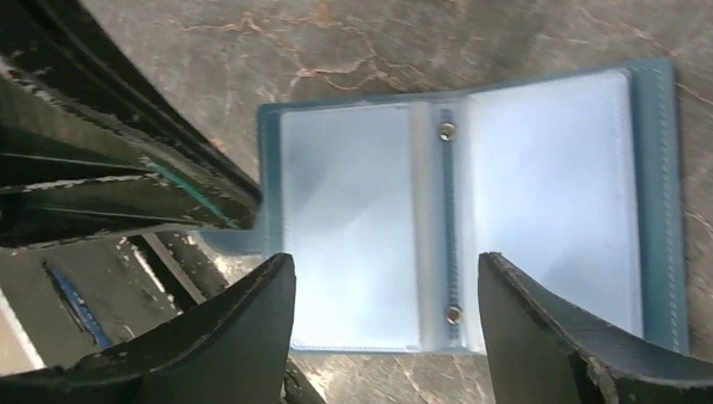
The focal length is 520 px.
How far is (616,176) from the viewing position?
0.167 metres

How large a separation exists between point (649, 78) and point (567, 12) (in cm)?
3.8

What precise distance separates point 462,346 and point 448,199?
56 millimetres

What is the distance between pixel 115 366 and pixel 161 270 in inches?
9.39

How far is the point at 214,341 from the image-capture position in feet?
0.280

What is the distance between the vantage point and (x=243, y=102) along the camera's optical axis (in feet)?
0.868

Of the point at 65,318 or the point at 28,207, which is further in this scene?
the point at 65,318

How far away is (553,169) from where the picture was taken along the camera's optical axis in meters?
0.176

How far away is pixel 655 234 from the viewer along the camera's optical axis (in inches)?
6.52

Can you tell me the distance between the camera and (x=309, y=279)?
0.216 m

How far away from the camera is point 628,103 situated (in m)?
0.167

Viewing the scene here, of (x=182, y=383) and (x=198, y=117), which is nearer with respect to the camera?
(x=182, y=383)

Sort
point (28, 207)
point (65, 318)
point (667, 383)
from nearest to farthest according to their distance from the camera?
point (667, 383) → point (28, 207) → point (65, 318)

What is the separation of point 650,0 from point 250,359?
0.169m

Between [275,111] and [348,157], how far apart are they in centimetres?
3.7

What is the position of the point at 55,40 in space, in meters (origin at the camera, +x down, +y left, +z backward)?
(-0.040, 0.075, -0.133)

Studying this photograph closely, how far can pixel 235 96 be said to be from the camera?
26.7 centimetres

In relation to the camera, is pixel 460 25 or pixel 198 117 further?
pixel 198 117

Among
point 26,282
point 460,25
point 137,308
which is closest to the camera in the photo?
point 460,25

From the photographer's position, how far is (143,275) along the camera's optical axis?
0.994ft

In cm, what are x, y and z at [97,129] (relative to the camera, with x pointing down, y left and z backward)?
(-2.0, 7.0, -14.5)

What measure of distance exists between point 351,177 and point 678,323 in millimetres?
128

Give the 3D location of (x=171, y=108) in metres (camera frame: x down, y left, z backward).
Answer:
(-0.028, 0.055, -0.159)
